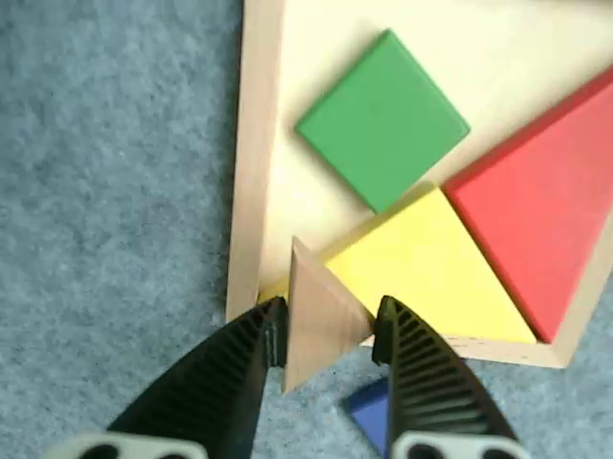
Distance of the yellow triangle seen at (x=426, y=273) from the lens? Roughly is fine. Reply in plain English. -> I'd estimate 14 cm.
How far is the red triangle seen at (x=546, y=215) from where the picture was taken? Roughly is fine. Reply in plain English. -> I'd say 13 cm.
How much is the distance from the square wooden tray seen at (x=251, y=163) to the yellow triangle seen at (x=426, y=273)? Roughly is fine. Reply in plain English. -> I get 6 cm.
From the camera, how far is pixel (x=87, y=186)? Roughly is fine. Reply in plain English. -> Roughly 13 cm from the viewpoint.
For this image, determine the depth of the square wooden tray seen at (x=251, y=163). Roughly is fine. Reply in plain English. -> I'd estimate 12 cm.
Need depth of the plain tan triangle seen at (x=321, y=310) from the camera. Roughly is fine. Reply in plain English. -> Approximately 11 cm.
